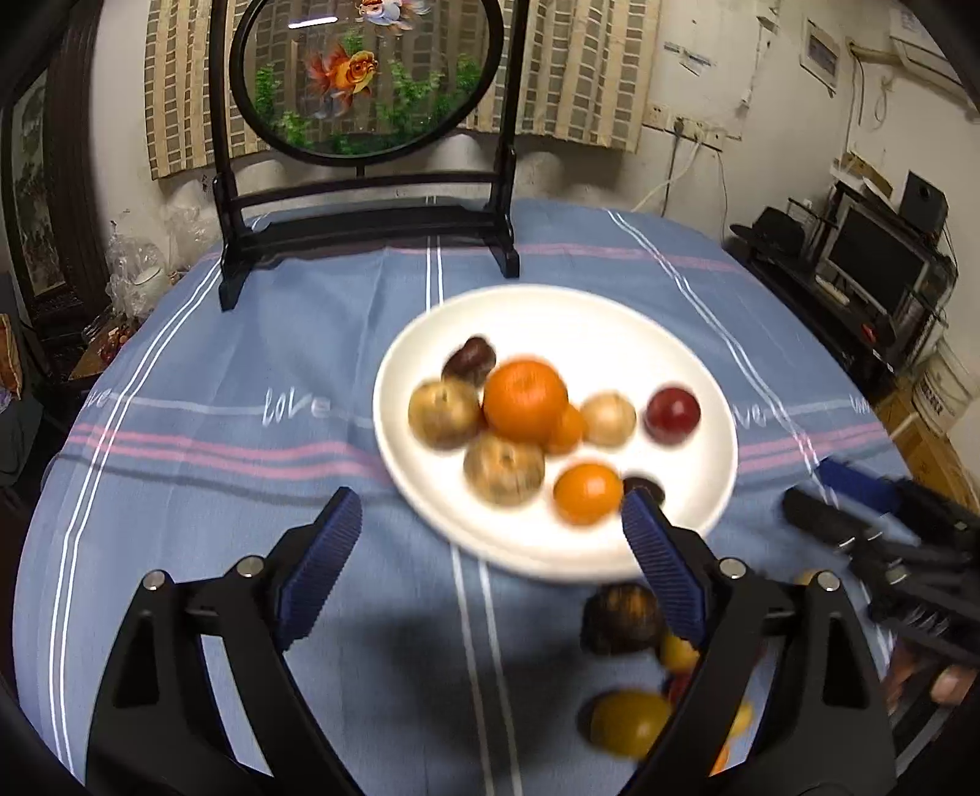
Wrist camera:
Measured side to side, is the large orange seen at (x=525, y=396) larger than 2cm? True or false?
true

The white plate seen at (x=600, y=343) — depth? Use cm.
~31.9cm

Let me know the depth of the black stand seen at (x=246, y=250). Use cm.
~37.7cm

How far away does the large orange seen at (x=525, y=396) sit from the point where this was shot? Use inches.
~7.6in

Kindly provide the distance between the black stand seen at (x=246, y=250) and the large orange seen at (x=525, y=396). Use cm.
~41.2cm

